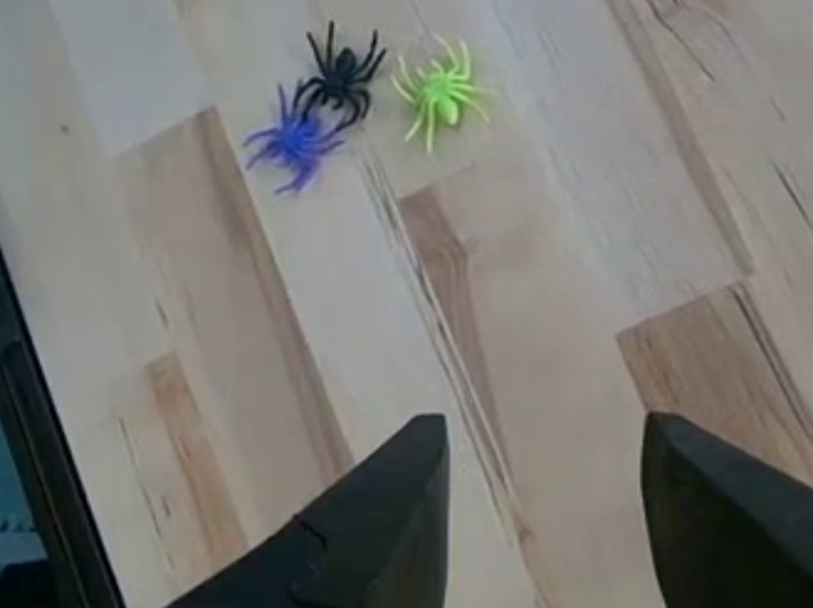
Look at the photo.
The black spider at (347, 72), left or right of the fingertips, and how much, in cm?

left: 5.3 cm

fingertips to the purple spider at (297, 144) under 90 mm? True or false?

false

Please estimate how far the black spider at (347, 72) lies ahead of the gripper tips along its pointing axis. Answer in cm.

about 16.8 cm

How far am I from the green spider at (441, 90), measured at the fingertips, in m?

about 0.162 m

